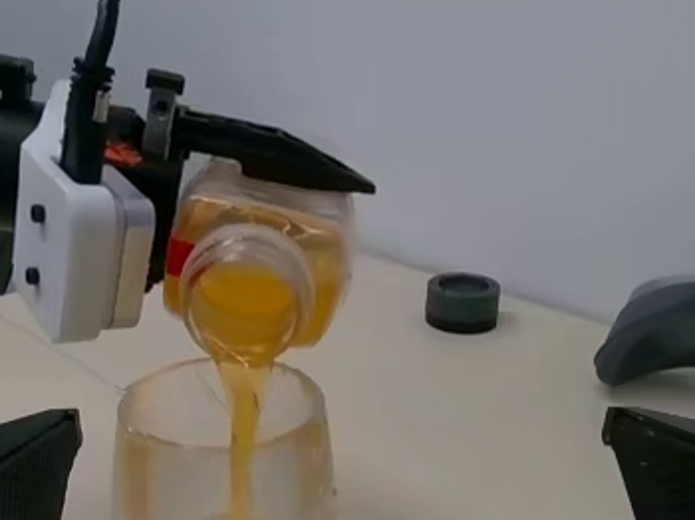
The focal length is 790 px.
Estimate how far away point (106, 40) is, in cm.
21.8
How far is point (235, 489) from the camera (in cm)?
19.9
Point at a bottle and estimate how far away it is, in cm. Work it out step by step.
Position in the image: (259, 270)
Opposite edges: (170, 244), (344, 294)
Apparent size = sqrt((344 - 170)**2 + (294 - 244)**2) = 181 px
True size ~ 5.6 cm
Depth = focal length * true size / apparent size = 790 * 5.6 / 181 = 24.4 cm
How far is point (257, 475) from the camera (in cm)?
19.9
